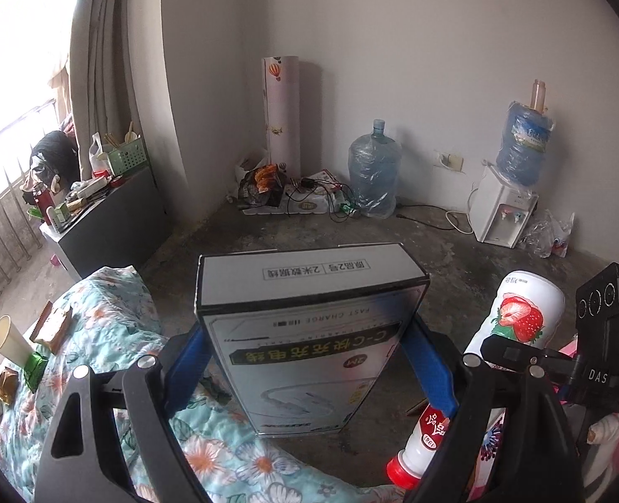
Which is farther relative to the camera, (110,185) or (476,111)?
(476,111)

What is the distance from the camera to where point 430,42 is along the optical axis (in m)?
0.826

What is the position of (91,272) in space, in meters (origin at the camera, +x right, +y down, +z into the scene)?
(-0.892, 0.096, 0.764)

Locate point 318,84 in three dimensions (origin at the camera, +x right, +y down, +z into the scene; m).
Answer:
(0.049, -0.898, 1.168)

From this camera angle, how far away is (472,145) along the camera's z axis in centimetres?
109.0

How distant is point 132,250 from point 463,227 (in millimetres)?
1714

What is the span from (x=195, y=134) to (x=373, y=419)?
4.486 ft

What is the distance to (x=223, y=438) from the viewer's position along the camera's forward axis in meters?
0.206

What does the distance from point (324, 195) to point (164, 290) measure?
0.890 meters

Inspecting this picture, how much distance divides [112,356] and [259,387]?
29.1 centimetres

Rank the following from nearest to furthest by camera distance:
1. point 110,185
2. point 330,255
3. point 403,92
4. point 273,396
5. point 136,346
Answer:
point 330,255
point 273,396
point 136,346
point 110,185
point 403,92

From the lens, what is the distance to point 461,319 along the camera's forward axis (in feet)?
2.748

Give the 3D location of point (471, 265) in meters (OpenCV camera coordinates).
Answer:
(0.772, 0.070, 1.043)

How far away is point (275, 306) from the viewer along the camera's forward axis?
0.074 meters

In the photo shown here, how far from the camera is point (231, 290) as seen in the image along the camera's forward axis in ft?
0.247

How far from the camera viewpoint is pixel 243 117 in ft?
4.489

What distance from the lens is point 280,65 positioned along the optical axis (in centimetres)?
96.2

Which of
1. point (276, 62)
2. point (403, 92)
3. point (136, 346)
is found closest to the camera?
point (136, 346)

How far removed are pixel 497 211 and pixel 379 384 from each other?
1006 millimetres

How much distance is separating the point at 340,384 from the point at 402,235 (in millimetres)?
1186

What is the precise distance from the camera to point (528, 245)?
1.079 meters

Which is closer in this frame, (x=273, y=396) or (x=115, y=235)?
(x=273, y=396)

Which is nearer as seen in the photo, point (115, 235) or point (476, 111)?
point (115, 235)
